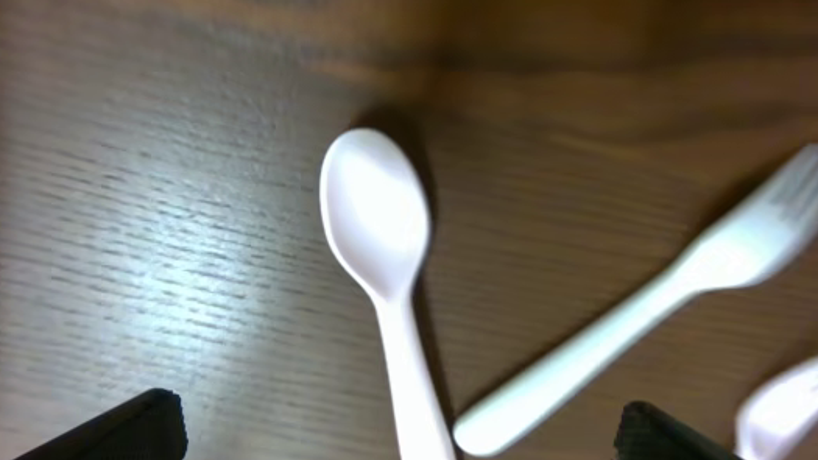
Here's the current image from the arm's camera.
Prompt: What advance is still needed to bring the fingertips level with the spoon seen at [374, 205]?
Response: 77 mm

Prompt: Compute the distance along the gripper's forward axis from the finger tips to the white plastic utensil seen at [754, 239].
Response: 78 mm

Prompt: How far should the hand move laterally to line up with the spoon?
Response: 7 mm to the left

